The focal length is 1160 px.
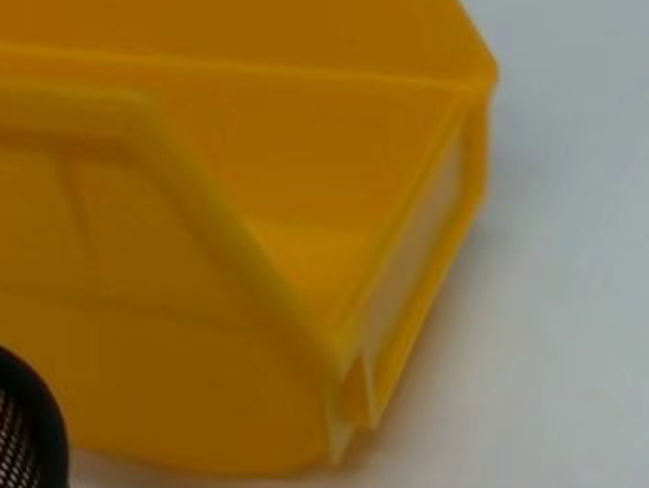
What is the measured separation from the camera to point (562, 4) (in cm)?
52.2

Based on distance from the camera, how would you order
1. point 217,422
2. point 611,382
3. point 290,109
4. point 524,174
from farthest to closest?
point 524,174, point 290,109, point 611,382, point 217,422

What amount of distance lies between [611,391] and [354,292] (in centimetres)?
9.3

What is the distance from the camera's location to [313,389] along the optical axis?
25.5cm

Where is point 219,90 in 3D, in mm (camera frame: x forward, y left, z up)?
(368, 33, 49)

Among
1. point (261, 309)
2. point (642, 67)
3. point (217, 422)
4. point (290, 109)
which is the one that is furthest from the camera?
point (642, 67)

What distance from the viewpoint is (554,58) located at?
481mm

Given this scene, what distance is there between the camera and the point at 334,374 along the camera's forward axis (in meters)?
0.245

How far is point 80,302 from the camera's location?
0.267 m

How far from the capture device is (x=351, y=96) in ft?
1.154

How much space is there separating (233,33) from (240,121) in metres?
0.029

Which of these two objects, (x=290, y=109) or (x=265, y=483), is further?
(x=290, y=109)

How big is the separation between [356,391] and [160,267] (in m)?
0.052

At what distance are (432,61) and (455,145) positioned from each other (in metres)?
0.032

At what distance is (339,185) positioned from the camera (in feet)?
1.217

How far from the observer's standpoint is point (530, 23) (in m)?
0.510

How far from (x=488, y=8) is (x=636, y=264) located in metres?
0.201

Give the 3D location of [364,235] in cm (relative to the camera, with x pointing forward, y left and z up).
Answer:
(37.7, -1.3, 0.3)

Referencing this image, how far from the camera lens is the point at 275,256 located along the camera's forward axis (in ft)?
1.241

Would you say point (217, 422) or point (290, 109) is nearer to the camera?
point (217, 422)

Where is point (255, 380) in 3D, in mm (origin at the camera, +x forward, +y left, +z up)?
(262, 15, -31)

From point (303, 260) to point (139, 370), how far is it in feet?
0.357

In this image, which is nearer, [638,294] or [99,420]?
[99,420]
